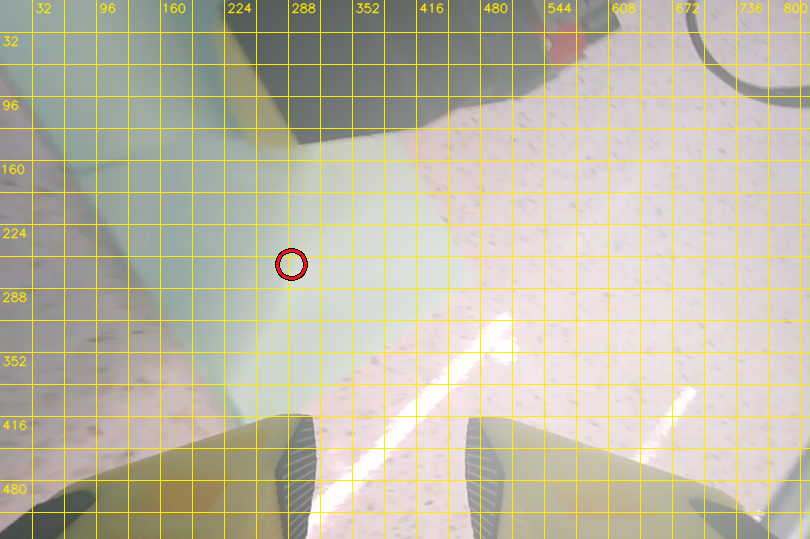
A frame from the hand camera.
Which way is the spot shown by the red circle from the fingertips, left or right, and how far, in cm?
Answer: 3.3 cm left
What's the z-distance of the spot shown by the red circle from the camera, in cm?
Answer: 16.7 cm
